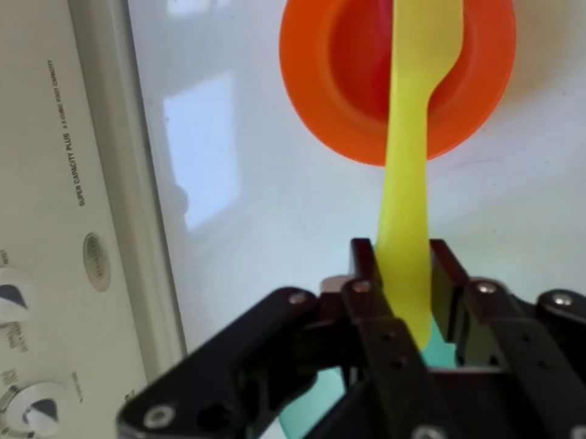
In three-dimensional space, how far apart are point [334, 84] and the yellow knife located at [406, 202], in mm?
Roughly 150 mm.

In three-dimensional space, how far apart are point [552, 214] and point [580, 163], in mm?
Roughly 35 mm.

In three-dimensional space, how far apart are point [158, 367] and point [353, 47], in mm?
Roughly 328 mm.

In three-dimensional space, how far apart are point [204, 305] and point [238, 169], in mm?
Roughly 129 mm.

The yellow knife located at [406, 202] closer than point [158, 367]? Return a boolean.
True

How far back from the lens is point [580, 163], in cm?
Roughly 25.6 cm.

